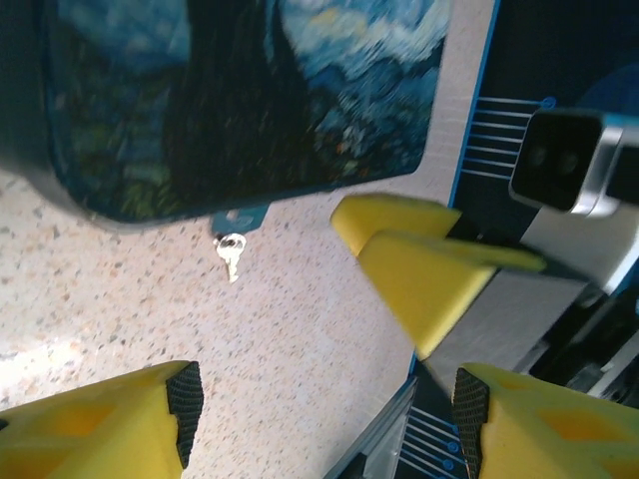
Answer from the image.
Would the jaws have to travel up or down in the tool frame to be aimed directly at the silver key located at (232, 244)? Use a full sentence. In the gripper's own frame, pointing straight at the silver key located at (232, 244) requires the gripper to move down.
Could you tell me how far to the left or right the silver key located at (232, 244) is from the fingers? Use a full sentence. Seen from the wrist camera, the silver key located at (232, 244) is offset from the fingertips by 50 millimetres left.
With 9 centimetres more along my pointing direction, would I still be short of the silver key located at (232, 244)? Yep
